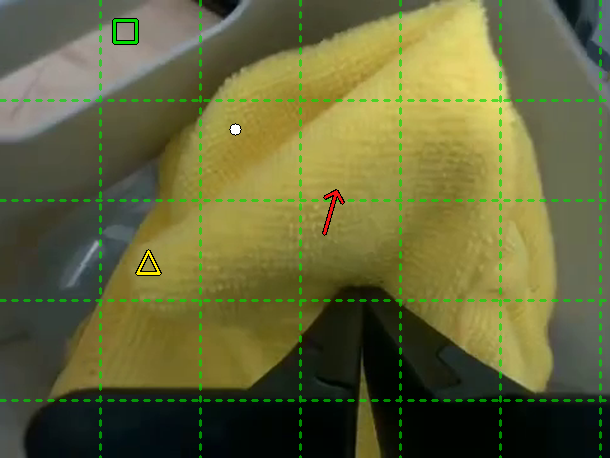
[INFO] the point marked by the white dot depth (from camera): 3.8 inches
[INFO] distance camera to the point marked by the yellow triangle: 3.7 inches
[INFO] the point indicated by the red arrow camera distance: 3.4 inches
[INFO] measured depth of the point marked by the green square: 5.7 inches
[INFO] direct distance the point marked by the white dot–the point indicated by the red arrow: 1.2 inches
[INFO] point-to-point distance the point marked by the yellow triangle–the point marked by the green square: 3.7 inches
